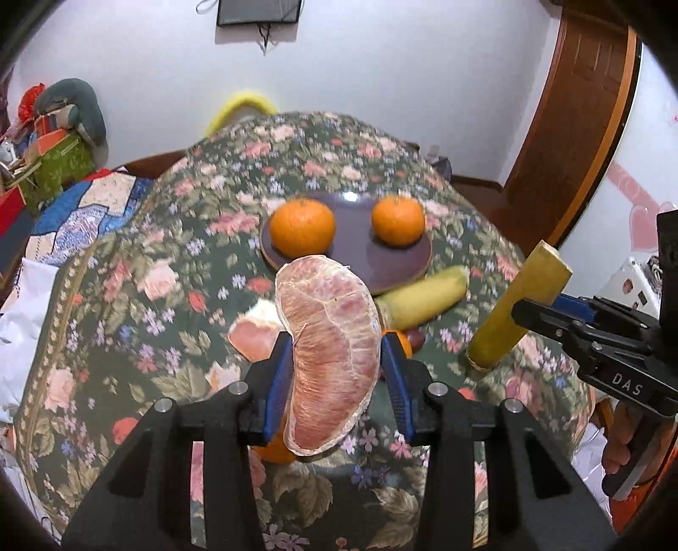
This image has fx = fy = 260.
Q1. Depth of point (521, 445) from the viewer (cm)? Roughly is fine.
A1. 5

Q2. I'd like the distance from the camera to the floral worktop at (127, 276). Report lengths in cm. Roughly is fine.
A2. 20

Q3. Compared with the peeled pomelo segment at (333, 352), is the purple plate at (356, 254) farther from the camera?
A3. Yes.

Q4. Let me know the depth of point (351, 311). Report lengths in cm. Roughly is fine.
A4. 11

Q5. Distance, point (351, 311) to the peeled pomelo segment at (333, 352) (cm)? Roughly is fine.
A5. 2

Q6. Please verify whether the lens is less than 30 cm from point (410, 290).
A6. Yes.

